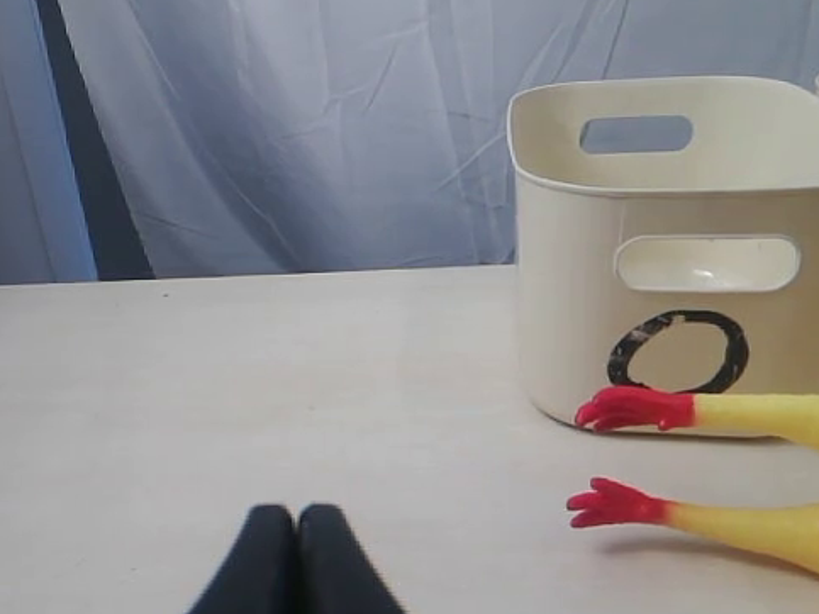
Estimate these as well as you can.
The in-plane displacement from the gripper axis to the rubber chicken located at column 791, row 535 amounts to 207 millimetres to the right and 128 millimetres down.
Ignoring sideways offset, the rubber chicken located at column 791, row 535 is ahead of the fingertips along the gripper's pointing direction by 200 millimetres.
